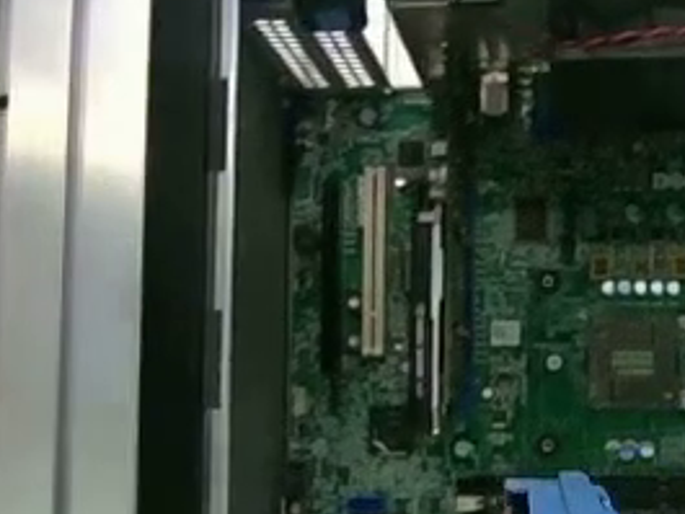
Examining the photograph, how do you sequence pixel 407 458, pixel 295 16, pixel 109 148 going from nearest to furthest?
pixel 295 16 → pixel 407 458 → pixel 109 148

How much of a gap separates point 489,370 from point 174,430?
0.183 m

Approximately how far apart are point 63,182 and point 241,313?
0.687 ft

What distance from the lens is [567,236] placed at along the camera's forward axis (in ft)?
1.531

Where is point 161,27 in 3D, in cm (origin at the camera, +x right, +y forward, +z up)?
(-5.6, 34.9, 7.3)

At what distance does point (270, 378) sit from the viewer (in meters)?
0.450

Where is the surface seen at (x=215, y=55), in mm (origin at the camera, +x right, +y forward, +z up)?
(-40, 349, 65)

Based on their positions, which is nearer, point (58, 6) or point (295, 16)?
point (295, 16)

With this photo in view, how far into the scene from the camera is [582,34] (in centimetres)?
33.9

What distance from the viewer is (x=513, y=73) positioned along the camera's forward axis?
18.16 inches

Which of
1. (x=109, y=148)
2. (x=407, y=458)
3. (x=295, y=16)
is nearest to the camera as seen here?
(x=295, y=16)

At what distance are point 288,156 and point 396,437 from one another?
0.142 meters

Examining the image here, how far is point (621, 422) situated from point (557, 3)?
0.666 ft

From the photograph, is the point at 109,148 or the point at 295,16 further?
the point at 109,148

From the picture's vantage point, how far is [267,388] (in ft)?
1.448

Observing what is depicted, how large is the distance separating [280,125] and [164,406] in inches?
7.52

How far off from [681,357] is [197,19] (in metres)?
0.254

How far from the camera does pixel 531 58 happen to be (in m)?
0.435

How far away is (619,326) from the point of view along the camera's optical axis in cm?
45.5

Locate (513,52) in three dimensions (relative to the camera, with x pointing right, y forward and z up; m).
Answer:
(0.071, 0.425, 0.084)

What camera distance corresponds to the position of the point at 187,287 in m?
0.335

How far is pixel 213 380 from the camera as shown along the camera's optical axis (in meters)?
0.334
